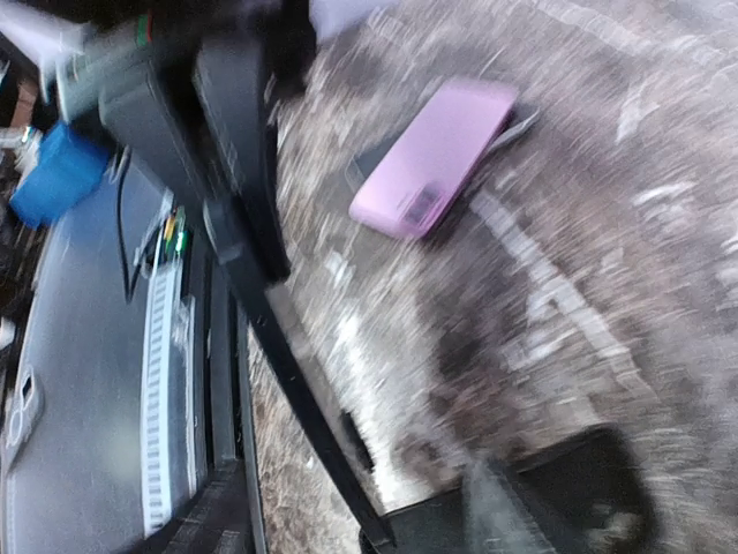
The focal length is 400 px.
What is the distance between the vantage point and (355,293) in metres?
0.275

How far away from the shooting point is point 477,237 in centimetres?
25.6

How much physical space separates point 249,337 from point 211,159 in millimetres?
206

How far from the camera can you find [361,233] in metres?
0.297

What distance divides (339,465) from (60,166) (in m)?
0.710

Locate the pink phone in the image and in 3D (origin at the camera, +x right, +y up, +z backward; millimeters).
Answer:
(437, 167), at (57, 79, -273)

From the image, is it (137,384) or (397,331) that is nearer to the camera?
(397,331)

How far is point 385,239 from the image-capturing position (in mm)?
285

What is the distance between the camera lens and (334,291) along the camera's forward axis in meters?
0.283

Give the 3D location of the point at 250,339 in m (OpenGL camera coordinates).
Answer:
(-0.083, -0.048, -0.296)

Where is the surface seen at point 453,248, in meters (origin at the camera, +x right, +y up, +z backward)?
(0.064, 0.020, -0.259)

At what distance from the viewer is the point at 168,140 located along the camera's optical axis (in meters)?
0.103

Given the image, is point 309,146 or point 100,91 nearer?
point 100,91

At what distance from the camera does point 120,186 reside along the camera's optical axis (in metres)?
0.546

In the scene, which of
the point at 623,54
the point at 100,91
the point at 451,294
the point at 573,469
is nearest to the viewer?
the point at 100,91

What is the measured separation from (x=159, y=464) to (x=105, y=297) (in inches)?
9.50

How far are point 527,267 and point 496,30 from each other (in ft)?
0.954

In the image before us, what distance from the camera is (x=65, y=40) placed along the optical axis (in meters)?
0.089
